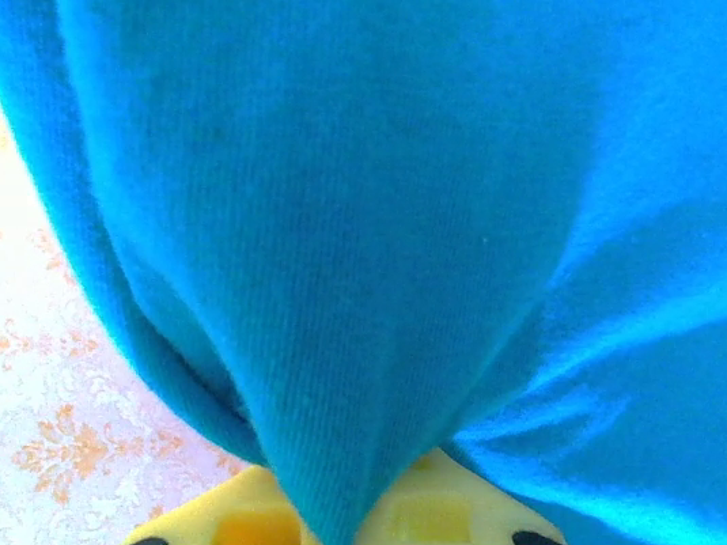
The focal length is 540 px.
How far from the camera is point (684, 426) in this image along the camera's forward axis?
0.111 m

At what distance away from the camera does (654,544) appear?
0.112 metres

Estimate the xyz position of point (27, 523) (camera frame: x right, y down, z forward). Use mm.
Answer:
(-203, 152, 314)

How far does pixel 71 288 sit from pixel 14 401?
0.080 meters

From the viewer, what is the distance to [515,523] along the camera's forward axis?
2.54 inches

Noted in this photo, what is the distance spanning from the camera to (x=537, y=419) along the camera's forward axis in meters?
0.106

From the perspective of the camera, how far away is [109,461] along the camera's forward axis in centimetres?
35.3

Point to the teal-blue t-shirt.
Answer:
[368,216]

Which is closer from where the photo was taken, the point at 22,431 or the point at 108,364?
the point at 22,431

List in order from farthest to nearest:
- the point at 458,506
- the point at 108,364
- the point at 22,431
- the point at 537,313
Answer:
the point at 108,364, the point at 22,431, the point at 537,313, the point at 458,506

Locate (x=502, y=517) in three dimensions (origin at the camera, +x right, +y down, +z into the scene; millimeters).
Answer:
(17, 30, 66)

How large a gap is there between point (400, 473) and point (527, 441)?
0.039 m

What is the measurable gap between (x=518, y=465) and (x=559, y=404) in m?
0.015

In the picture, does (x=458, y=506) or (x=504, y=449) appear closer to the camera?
(x=458, y=506)

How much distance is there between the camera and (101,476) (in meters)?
0.348

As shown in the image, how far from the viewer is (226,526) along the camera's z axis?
0.218ft

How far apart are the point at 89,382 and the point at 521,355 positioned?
34.2 centimetres

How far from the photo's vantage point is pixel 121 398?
367 millimetres
